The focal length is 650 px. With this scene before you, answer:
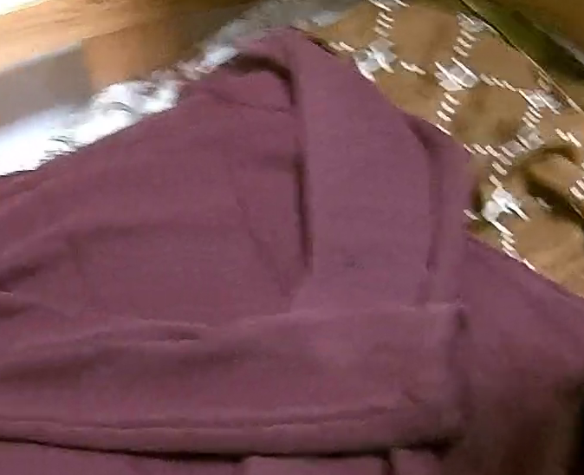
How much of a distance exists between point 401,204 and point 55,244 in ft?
0.749

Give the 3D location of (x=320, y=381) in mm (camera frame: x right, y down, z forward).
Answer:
(14, 71, 313)

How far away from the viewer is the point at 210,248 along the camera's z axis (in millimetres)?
415

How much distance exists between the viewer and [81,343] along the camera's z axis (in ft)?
1.109

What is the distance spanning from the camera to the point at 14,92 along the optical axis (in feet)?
1.945

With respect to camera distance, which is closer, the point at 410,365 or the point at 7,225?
the point at 410,365

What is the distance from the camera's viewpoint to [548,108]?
1.531 feet

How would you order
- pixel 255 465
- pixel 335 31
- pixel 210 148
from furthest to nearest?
pixel 335 31 > pixel 210 148 > pixel 255 465

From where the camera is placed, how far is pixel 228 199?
1.464 feet

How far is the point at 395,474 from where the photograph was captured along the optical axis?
262mm

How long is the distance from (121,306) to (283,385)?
0.120 m

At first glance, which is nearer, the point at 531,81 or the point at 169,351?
the point at 169,351

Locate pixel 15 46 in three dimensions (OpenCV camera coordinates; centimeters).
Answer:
(-26.3, -19.6, 56.2)

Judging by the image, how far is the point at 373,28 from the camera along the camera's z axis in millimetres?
539

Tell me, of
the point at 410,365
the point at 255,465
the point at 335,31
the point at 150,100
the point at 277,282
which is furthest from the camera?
the point at 150,100

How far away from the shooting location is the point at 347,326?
343 mm

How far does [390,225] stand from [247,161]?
0.393 feet

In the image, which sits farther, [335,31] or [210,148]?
[335,31]

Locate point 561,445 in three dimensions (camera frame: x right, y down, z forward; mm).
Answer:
(120, 89, 256)

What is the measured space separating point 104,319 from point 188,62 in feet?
1.133

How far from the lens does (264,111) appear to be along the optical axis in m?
0.498

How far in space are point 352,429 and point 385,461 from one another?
0.073 feet

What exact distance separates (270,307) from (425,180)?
0.152m
